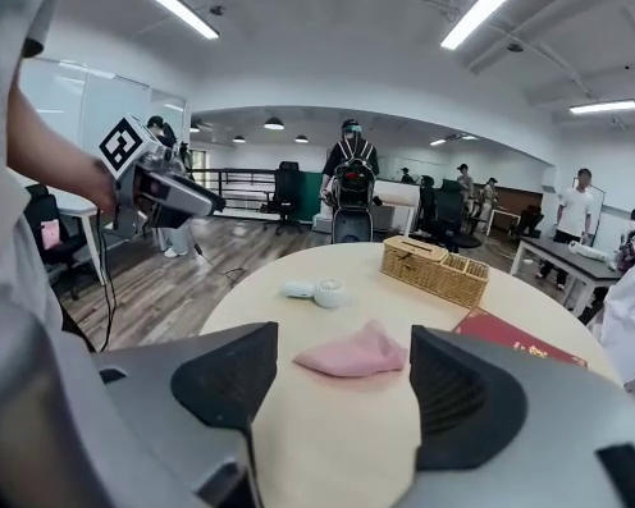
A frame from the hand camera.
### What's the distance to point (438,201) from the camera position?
roughly 87.6 inches

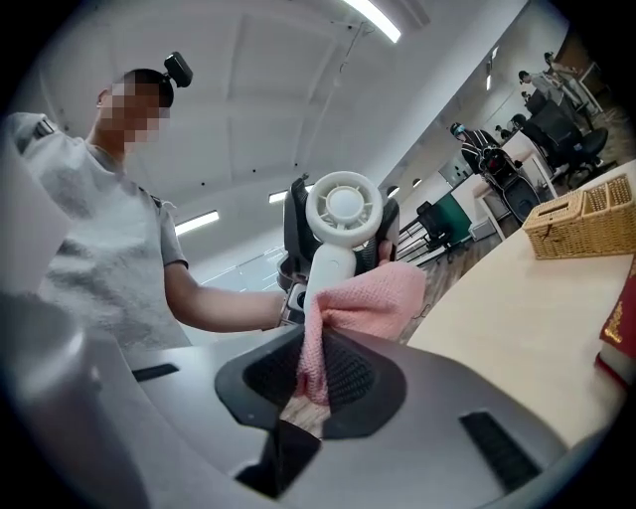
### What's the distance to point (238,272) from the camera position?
roughly 128.4 inches

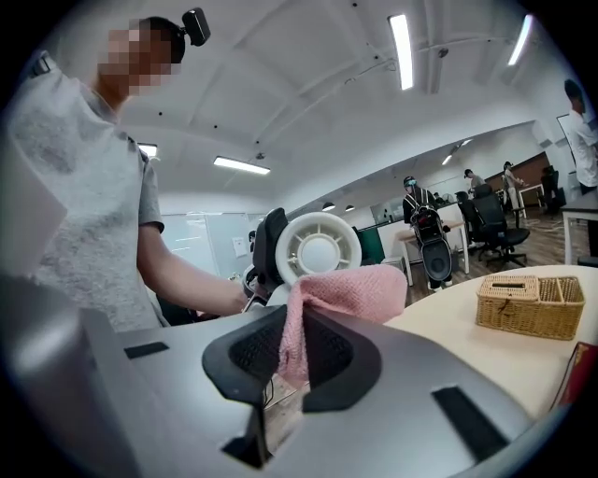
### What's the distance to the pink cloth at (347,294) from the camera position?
roughly 4.0 inches

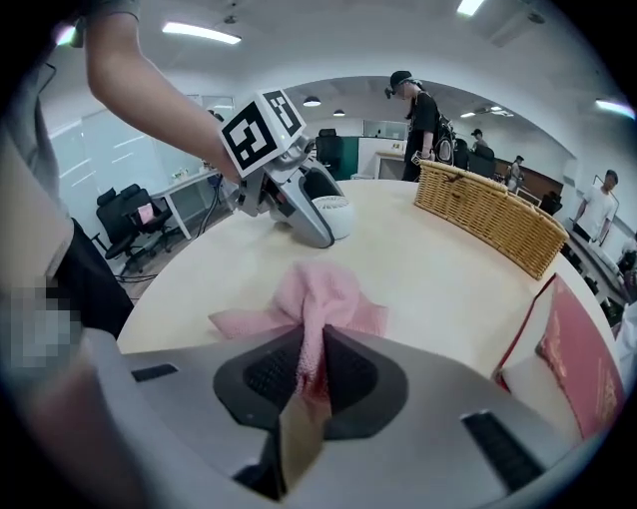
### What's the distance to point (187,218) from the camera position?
roughly 92.5 inches

